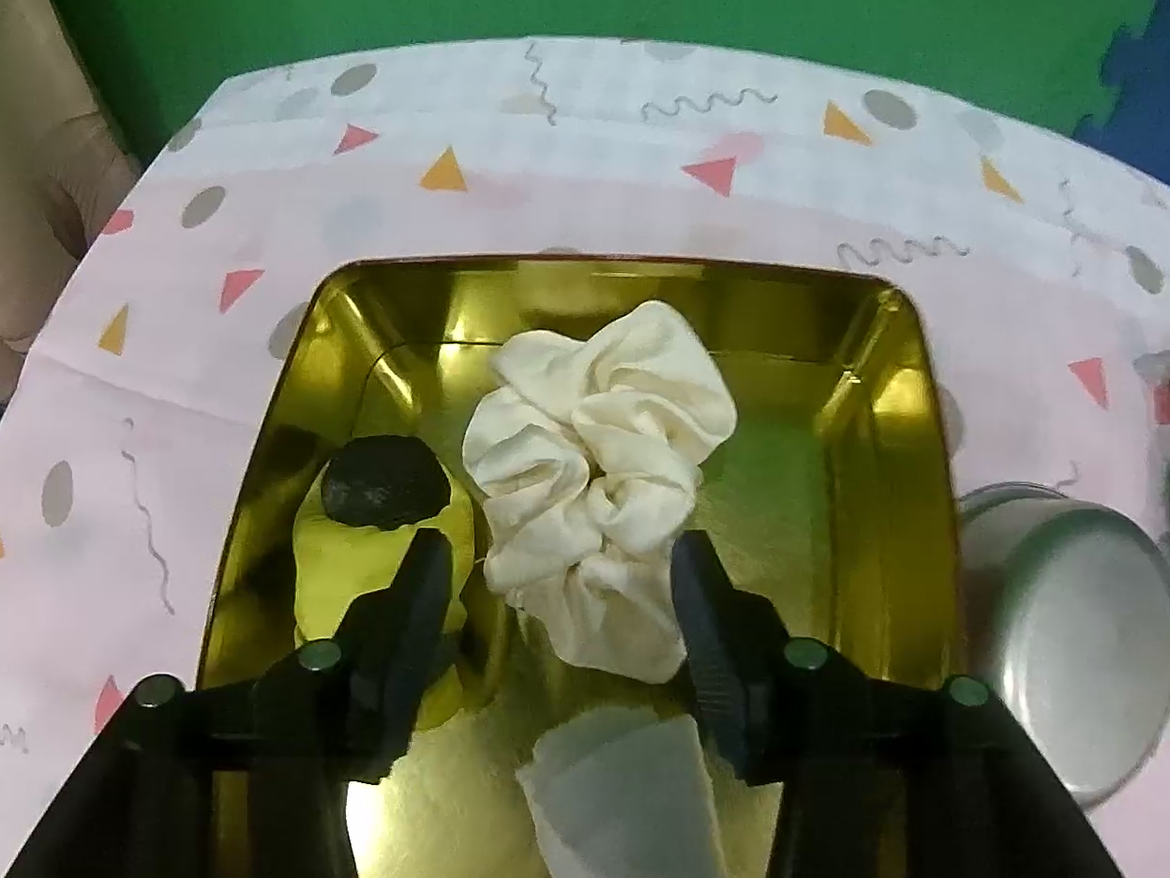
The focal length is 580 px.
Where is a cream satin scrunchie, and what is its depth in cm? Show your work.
Position in the image: (602, 454)
Edges: (551, 645), (626, 314)
Size in pixels = sqrt((626 - 551)**2 + (645 - 314)**2) = 339 px
Physical size ~ 9.1 cm
Distance = focal length * physical size / size in pixels = 580 * 9.1 / 339 = 15.6 cm
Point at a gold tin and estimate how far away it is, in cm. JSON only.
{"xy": [892, 360], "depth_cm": 14.4}
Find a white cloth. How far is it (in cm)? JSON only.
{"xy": [630, 820], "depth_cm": 9.1}
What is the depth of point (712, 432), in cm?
14.4
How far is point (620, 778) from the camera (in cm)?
9.7
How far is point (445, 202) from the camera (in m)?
0.240
